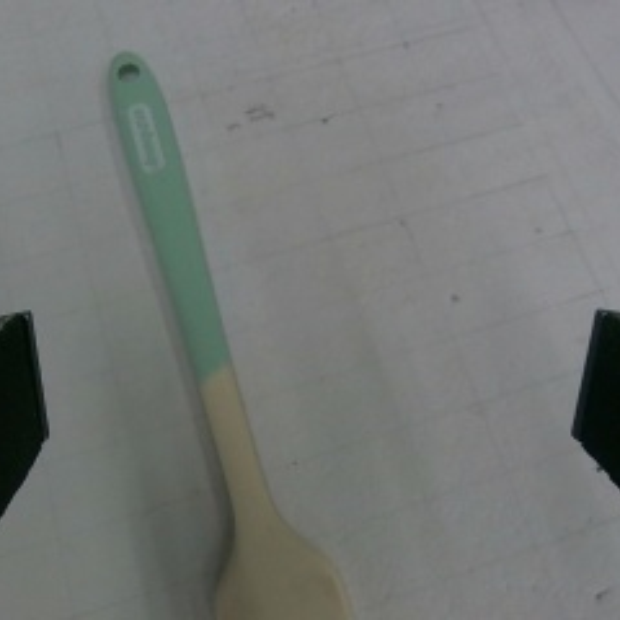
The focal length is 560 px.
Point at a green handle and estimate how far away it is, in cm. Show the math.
Pixel: (145, 135)
Endpoints: (147, 221), (191, 208)
Size in the image = √((191 − 147)² + (221 − 208)²) = 46 px
True size ≈ 1.4 cm
Distance = focal length × true size / size in the image = 560 × 1.4 / 46 = 17.0 cm
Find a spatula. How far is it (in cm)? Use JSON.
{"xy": [280, 585], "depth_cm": 14.2}
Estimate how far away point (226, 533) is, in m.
0.147
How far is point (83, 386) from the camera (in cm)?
15.6
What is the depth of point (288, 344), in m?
0.160
